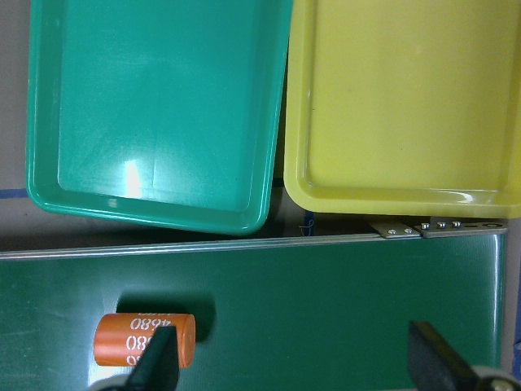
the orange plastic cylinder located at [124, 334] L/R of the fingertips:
Left
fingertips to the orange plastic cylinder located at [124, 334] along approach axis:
6.3 inches
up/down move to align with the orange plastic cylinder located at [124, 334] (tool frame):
Down: 3.2 inches
